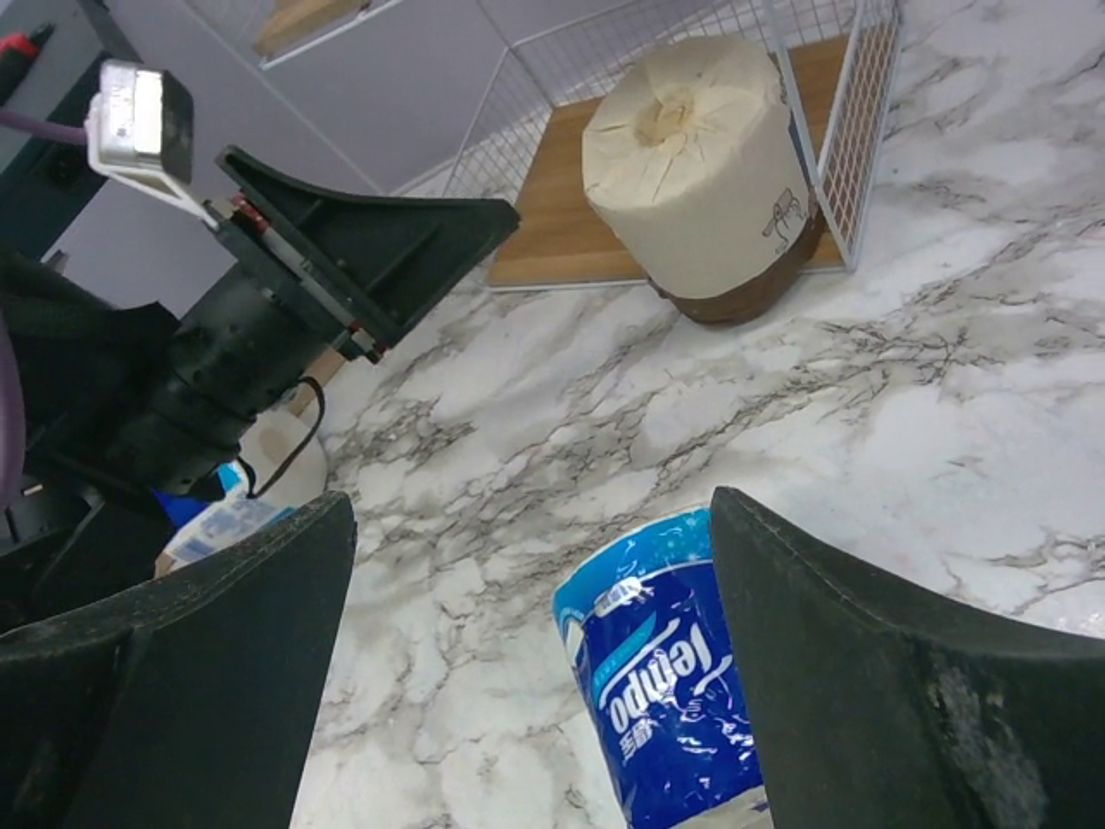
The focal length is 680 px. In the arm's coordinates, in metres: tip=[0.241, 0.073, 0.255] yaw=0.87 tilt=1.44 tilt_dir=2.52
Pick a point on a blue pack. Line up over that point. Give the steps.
Blue pack: at (639, 608)
Spot straight below the gripper: (818, 674)
Gap right in the image ≈ -0.041 m
Gap up in the image ≈ 0.015 m
Image right, in the arm's axes = (cos(yaw), sin(yaw)) = (cos(0.87), sin(0.87)) = (0.645, 0.764)
Image up, in the arm's axes = (-sin(yaw), cos(yaw)) = (-0.764, 0.645)
Move = gap right × image right + gap up × image up = -0.041 × (0.645, 0.764) + 0.015 × (-0.764, 0.645) = (-0.038, -0.022) m
Goal = tip + move = (0.241, 0.073) + (-0.038, -0.022) = (0.203, 0.051) m
Distance to move = √((-0.038)² + (-0.022)²) = 0.044 m
Lined up to begin with (within 0.02 m)? 0.044 ≥ 0.02, so no
